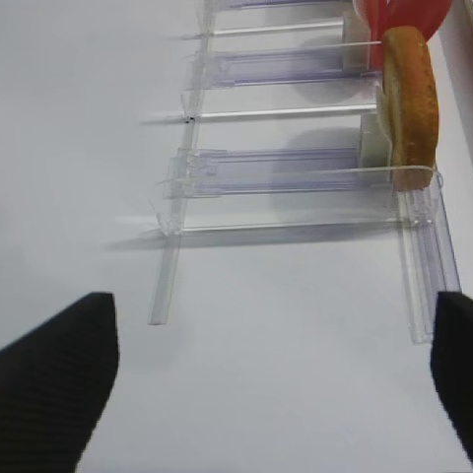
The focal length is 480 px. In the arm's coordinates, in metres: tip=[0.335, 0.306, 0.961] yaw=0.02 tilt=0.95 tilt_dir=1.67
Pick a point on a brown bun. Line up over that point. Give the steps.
Brown bun: pixel (411, 103)
Where the gripper would land: (308, 431)
Error right in the image ≈ 0.066 m
Error up in the image ≈ 0.145 m
Image right, in the arm's axes = (cos(yaw), sin(yaw)) = (cos(0.02), sin(0.02)) = (1.000, 0.020)
Image up, in the arm's axes = (-sin(yaw), cos(yaw)) = (-0.020, 1.000)
Move = error right × image right + error up × image up = 0.066 × (1.000, 0.020) + 0.145 × (-0.020, 1.000) = (0.063, 0.146) m
Goal = tip + move = (0.335, 0.306) + (0.063, 0.146) = (0.398, 0.452) m
Length of the move = √(0.063² + 0.146²) = 0.159 m
Lined up before moving (within 0.02 m)? 0.159 ≥ 0.02, so no
